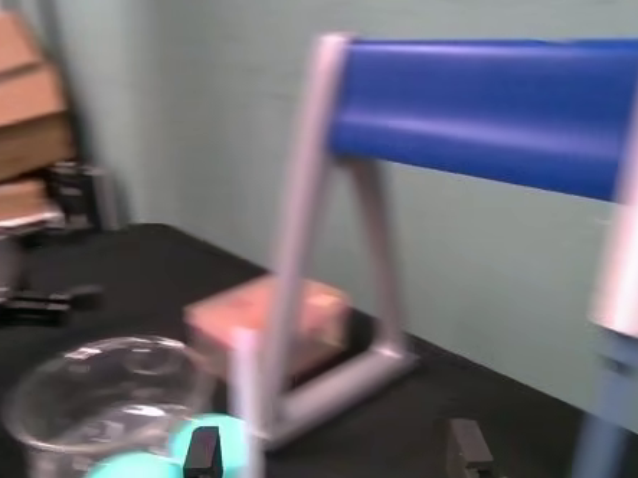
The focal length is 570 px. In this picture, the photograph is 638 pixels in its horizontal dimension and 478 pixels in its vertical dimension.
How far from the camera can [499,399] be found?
0.447 m

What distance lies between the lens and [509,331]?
78.9 centimetres

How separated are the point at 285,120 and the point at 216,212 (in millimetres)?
363

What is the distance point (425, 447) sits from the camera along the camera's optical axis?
0.399 meters

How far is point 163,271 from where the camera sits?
69.8cm

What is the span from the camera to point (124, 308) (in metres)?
0.608

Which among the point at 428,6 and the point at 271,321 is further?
the point at 428,6

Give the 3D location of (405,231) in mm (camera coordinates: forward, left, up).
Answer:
(882, -133, 12)

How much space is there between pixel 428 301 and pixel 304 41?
1.521ft

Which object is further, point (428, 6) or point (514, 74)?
point (428, 6)

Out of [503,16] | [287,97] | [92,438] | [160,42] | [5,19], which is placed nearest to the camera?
[92,438]

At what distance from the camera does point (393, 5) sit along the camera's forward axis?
2.548ft

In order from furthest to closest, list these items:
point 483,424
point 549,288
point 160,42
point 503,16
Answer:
point 160,42
point 549,288
point 503,16
point 483,424

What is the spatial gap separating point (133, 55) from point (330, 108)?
3.965 ft

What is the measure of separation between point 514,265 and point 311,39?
0.473 meters

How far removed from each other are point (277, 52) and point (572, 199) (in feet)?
1.830

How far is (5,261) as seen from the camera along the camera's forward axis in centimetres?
40.4

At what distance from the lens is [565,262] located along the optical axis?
0.699m

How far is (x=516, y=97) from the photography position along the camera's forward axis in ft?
0.900

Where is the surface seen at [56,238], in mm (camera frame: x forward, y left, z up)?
(449, 211, 1)

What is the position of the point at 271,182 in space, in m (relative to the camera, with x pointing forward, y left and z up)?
(1.098, 0.092, 0.110)

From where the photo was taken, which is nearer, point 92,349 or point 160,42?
point 92,349

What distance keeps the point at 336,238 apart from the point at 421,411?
1.908 feet
